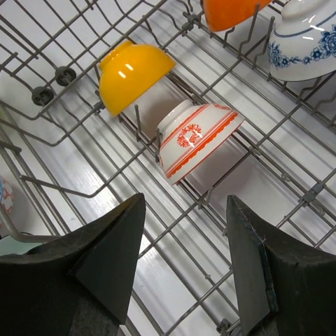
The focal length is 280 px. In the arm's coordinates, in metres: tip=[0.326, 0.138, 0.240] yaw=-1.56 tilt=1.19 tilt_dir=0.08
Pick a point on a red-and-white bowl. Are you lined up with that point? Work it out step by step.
Red-and-white bowl: pixel (199, 140)
Where the gripper would land, going straight down: (223, 233)
Gap right in the image ≈ -0.009 m
Gap up in the image ≈ 0.078 m
Image right, in the arm's axes = (cos(yaw), sin(yaw)) = (cos(-1.56), sin(-1.56)) = (0.011, -1.000)
Image up, in the arm's axes = (-sin(yaw), cos(yaw)) = (1.000, 0.011)
Move = gap right × image right + gap up × image up = -0.009 × (0.011, -1.000) + 0.078 × (1.000, 0.011) = (0.078, 0.010) m
Goal = tip + move = (0.326, 0.138) + (0.078, 0.010) = (0.404, 0.148) m
Length of the move = √(0.078² + 0.010²) = 0.079 m
Lined up (within 0.02 m)? 0.079 ≥ 0.02, so no
